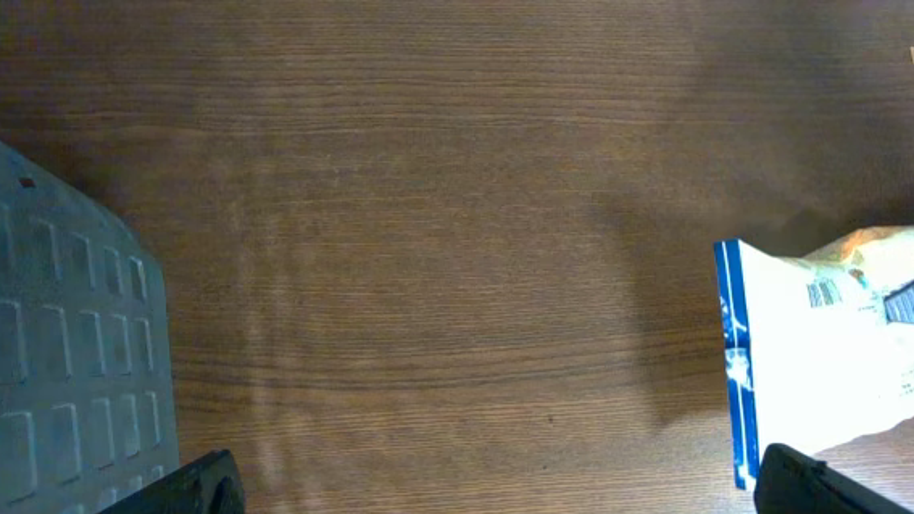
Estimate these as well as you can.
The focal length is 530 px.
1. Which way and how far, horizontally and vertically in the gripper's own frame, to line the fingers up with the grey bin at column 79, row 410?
left by 17.4 cm; down by 6.6 cm
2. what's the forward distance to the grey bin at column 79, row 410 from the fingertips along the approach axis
9.9 cm
